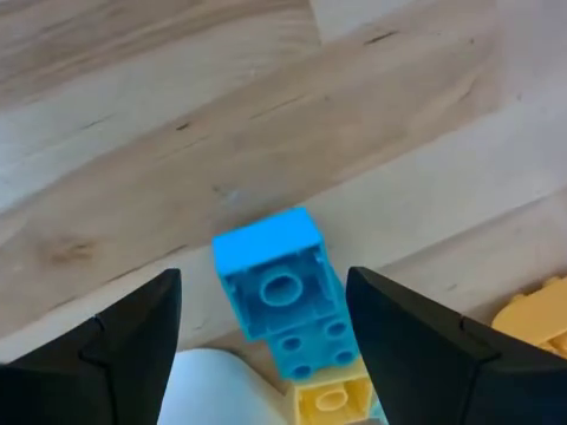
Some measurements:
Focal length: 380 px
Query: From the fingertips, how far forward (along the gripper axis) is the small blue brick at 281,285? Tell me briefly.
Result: Something like 0.9 centimeters.
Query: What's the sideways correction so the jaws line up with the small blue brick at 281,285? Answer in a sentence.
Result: I'd say 0.5 centimeters to the right.
